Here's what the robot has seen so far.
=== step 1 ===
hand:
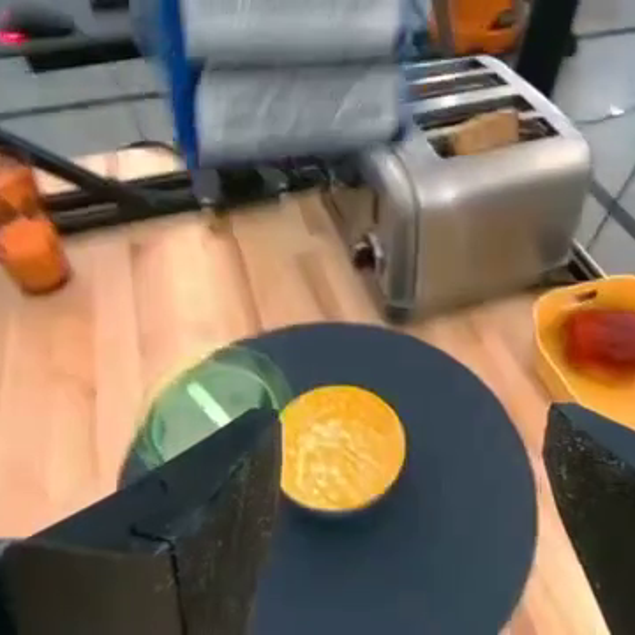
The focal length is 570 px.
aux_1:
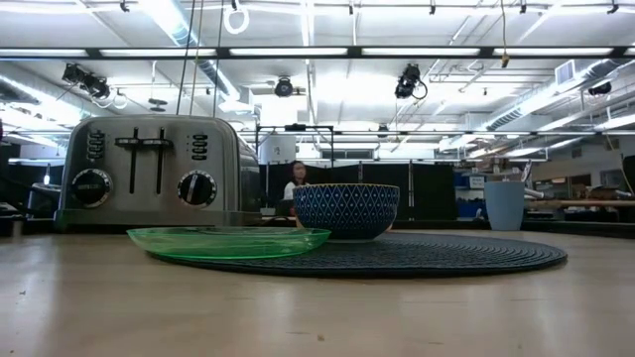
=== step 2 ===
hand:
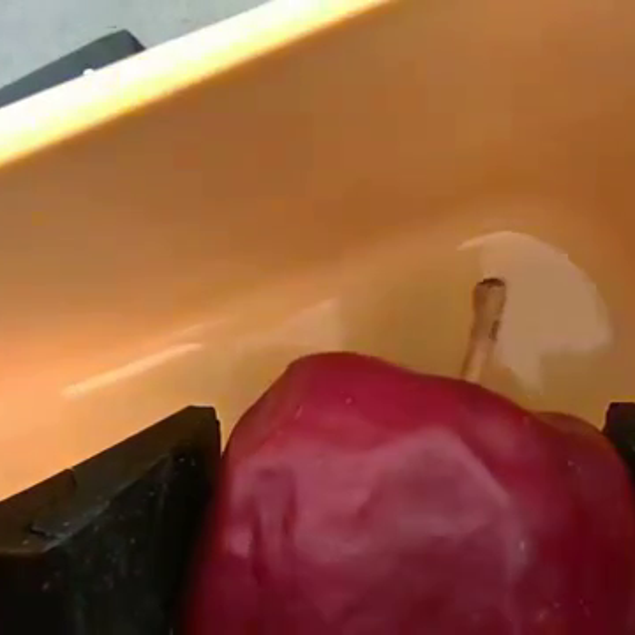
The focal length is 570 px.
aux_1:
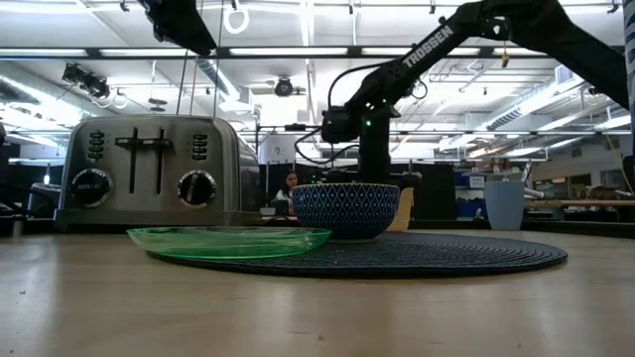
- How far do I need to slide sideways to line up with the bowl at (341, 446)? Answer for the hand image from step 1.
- left: 3cm
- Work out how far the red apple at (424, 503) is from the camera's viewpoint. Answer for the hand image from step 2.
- ~8cm
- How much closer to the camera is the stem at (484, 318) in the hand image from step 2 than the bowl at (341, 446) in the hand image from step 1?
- 38cm
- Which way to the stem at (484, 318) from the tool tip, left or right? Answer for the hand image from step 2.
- right
